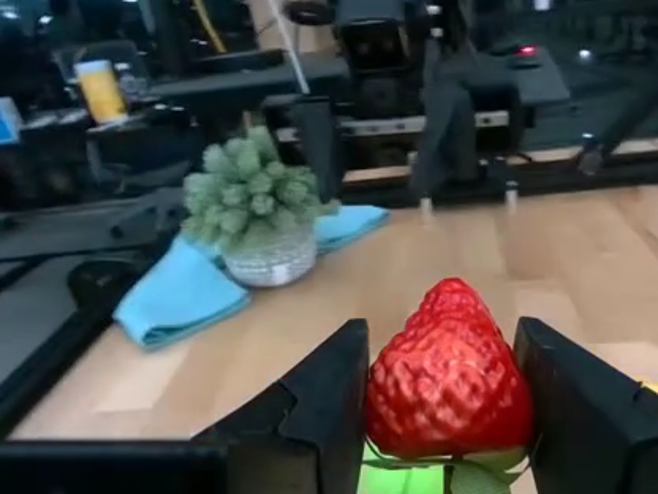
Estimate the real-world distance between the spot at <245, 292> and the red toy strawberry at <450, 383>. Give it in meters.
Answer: 0.450 m
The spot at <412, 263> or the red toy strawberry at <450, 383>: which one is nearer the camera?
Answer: the red toy strawberry at <450, 383>
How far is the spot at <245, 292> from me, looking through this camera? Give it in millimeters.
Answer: 508 mm
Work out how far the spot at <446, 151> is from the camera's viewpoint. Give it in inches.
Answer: 13.4 in
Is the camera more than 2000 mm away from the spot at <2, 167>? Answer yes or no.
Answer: yes
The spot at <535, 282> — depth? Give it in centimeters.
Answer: 44.4 cm
